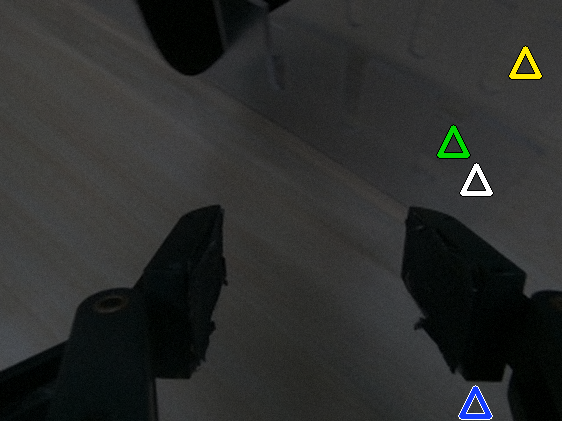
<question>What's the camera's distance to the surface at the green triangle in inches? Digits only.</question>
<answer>5.4</answer>
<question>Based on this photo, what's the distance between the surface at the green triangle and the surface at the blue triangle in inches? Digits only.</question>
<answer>3.9</answer>
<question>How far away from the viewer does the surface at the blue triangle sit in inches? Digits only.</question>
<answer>5.7</answer>
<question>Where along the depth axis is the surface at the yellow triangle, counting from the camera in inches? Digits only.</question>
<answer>6.4</answer>
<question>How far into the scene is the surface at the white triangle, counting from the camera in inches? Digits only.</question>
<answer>5.6</answer>
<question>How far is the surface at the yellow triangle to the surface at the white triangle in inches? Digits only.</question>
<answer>2.5</answer>
